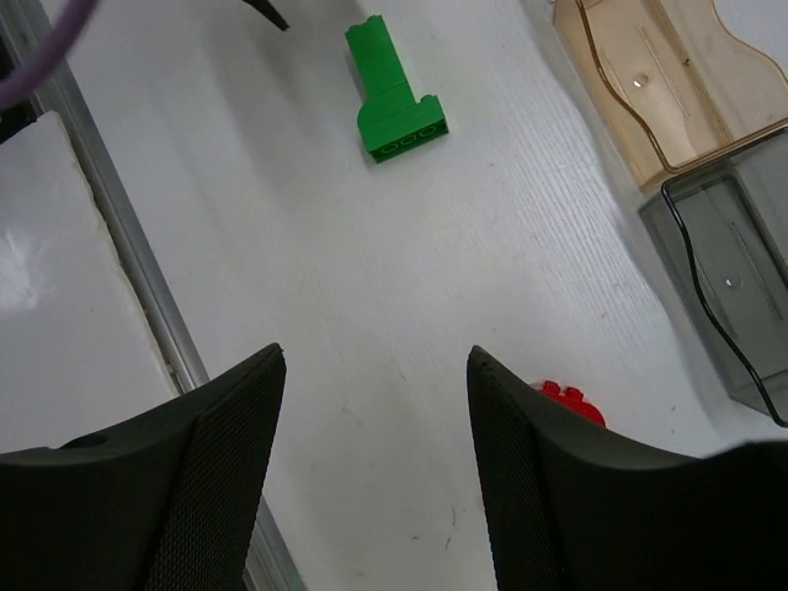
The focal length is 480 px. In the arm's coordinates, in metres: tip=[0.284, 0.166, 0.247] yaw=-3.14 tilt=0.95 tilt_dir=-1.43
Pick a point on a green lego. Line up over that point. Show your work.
Green lego: at (395, 123)
Spot straight below the gripper: (445, 339)
Error right in the image ≈ -0.035 m
Error up in the image ≈ 0.161 m
Image right, in the arm's axes = (cos(yaw), sin(yaw)) = (cos(-3.14), sin(-3.14)) = (-1.000, -0.002)
Image up, in the arm's axes = (-sin(yaw), cos(yaw)) = (0.002, -1.000)
Move = error right × image right + error up × image up = -0.035 × (-1.000, -0.002) + 0.161 × (0.002, -1.000) = (0.035, -0.161) m
New position = tip + move = (0.284, 0.166) + (0.035, -0.161) = (0.319, 0.005) m
Distance to move = √(0.035² + (-0.161)²) = 0.165 m
Lined up before moving (within 0.02 m)? 0.165 ≥ 0.02, so no
